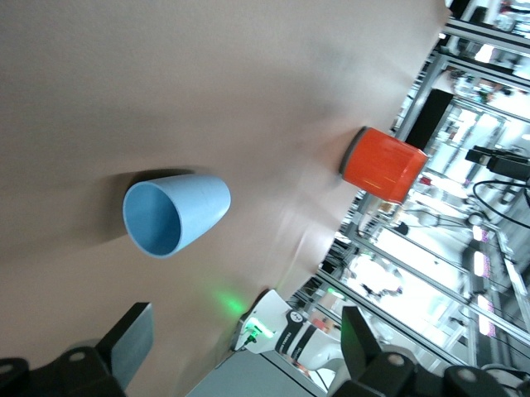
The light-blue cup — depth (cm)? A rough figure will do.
31
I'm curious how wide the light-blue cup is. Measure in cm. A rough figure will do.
7
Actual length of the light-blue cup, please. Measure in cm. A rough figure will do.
12
